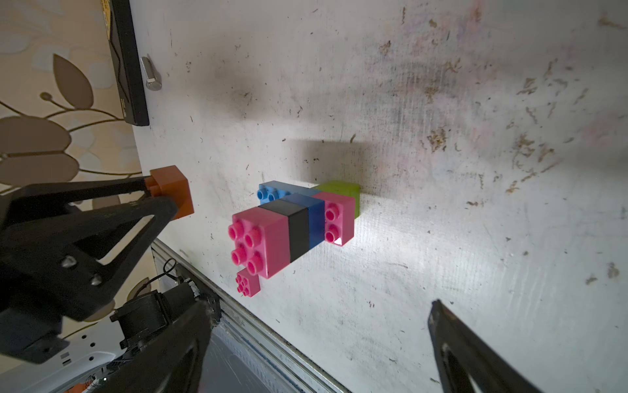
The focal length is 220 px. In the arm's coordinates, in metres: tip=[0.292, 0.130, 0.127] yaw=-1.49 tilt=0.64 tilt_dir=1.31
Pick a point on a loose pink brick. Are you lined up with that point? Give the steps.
Loose pink brick: pixel (247, 281)
Where the gripper would land, going straight down: (401, 224)
Offset right in the image ≈ -0.214 m
Offset up in the image ≈ -0.138 m
Image right, in the arm's axes = (cos(yaw), sin(yaw)) = (cos(-1.49), sin(-1.49)) = (0.081, -0.997)
Image up, in the arm's axes = (-sin(yaw), cos(yaw)) = (0.997, 0.081)
Move = offset right · image right + offset up · image up = -0.214 · (0.081, -0.997) + (-0.138) · (0.997, 0.081) = (-0.155, 0.202) m
New position = tip + move = (0.292, 0.130) + (-0.155, 0.202) = (0.137, 0.332) m
Distance to move = √((-0.155)² + 0.202²) = 0.255 m
Lined up (within 0.02 m)? 0.255 ≥ 0.02, so no
